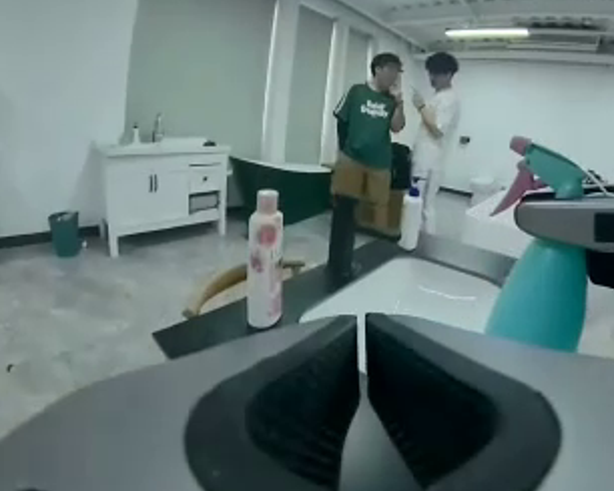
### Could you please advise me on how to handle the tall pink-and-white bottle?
Grip it gently around the middle, keeping it upright.

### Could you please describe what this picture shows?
A gripper is in front of a dark counter with a white basin, a pink-and-white bottle and a teal spray bottle, while two people stand talking in a bright room with a white cabinet behind them.

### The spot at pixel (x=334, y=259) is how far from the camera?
Roughly 0.69 metres from the viewpoint.

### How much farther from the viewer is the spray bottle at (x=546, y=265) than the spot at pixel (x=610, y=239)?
About 0.04 metres.

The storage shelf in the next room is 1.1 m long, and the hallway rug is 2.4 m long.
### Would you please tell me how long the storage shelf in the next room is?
1.1 m

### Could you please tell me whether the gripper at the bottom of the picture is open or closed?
It looks closed or nearly closed, with only a thin gap between its jaws.

